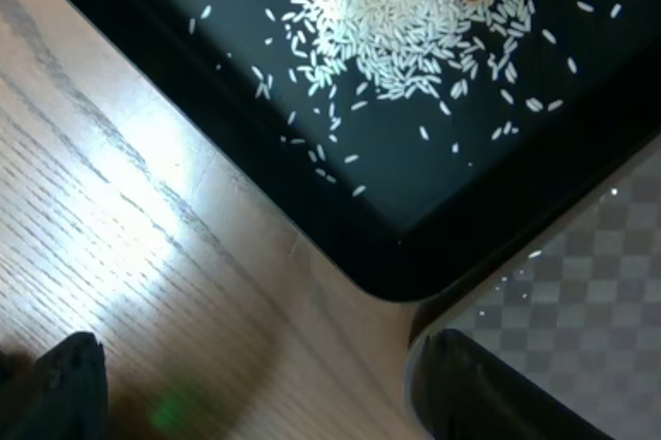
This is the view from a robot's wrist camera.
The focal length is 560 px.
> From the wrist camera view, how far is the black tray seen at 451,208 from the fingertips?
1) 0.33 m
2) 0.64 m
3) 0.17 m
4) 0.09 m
3)
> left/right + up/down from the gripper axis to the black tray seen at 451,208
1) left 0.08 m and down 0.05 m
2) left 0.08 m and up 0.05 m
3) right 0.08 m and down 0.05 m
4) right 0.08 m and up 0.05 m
3)
